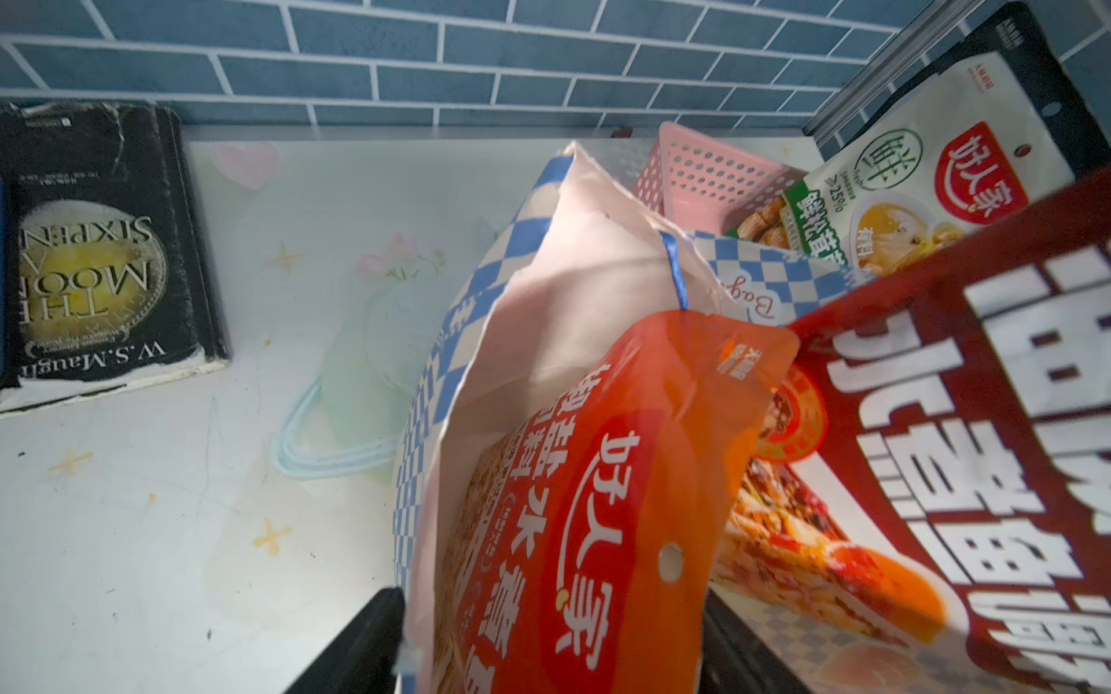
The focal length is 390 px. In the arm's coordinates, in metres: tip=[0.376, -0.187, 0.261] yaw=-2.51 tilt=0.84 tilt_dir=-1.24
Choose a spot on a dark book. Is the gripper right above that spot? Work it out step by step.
Dark book: at (110, 302)
Where the gripper would land: (448, 536)
Offset right in the image ≈ -0.247 m
Offset up in the image ≈ 0.152 m
Image right, in the arm's axes = (cos(yaw), sin(yaw)) = (cos(-2.51), sin(-2.51)) = (-0.807, -0.590)
Image up, in the arm's axes = (-sin(yaw), cos(yaw)) = (0.590, -0.807)
Move = offset right × image right + offset up × image up = -0.247 × (-0.807, -0.590) + 0.152 × (0.590, -0.807) = (0.289, 0.023) m
New position = tip + move = (0.376, -0.187) + (0.289, 0.023) = (0.665, -0.164) m
Length of the move = √(0.289² + 0.023²) = 0.290 m
Lined up (within 0.02 m)? 0.290 ≥ 0.02, so no
